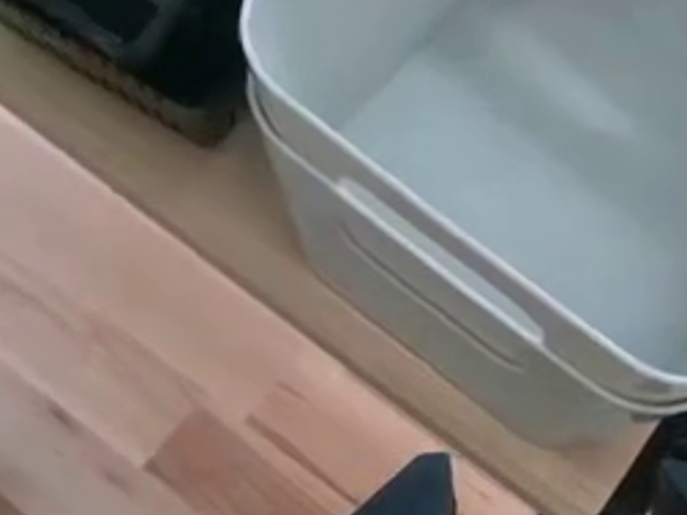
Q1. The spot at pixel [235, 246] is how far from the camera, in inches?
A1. about 11.5 in

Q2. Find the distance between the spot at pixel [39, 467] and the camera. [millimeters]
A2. about 407 mm

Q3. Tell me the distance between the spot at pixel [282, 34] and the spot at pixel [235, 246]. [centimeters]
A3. about 8.9 cm

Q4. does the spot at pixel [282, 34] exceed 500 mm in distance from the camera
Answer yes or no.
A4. no

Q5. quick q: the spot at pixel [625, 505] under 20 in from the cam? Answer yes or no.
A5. yes

